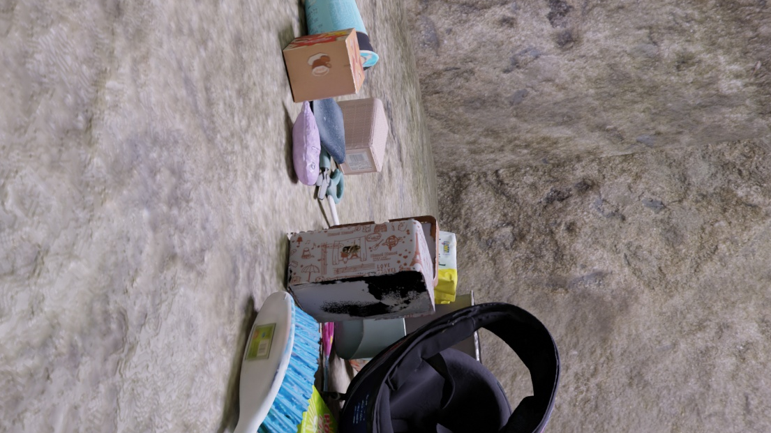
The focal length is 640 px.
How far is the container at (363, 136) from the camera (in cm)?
115.6
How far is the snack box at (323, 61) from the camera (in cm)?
92.7
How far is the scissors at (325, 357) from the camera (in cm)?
92.7
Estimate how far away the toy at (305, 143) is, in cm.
88.3
